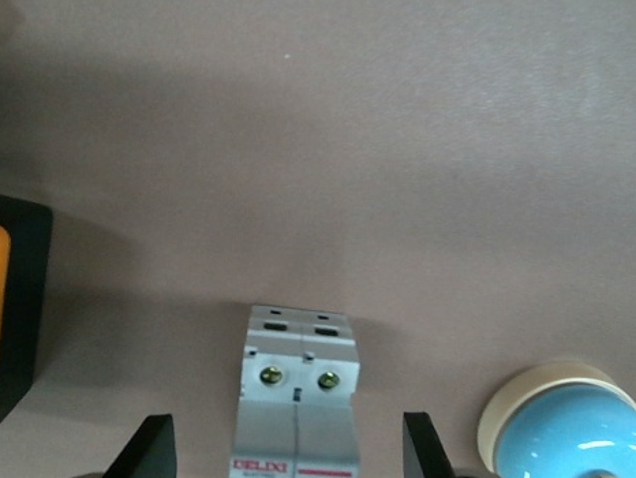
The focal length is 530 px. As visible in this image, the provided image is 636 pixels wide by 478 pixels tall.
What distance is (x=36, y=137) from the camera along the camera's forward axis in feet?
0.581

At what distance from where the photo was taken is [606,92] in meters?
0.181

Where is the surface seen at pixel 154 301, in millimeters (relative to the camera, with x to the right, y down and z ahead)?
(-60, 23, 194)

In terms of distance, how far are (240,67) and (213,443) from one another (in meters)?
0.144

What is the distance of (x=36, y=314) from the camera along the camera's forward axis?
0.188m

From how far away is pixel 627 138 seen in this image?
0.186 m

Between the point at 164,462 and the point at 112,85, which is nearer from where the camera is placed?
the point at 164,462

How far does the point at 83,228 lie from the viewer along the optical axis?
18.6 cm

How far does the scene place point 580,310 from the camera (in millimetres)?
203

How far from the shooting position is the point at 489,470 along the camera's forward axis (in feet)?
0.692

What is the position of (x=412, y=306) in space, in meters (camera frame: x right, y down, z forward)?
(0.036, 0.026, 0.199)

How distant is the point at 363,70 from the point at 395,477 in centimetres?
16.2

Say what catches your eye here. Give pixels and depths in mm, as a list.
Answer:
- blue-white knob (572, 439): 181 mm
- circuit breaker (296, 459): 138 mm

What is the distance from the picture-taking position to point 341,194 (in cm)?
18.7

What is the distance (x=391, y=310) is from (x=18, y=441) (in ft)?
0.509

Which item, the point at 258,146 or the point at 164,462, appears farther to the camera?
the point at 258,146

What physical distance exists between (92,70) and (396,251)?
0.120 metres

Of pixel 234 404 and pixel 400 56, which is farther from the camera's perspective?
pixel 234 404
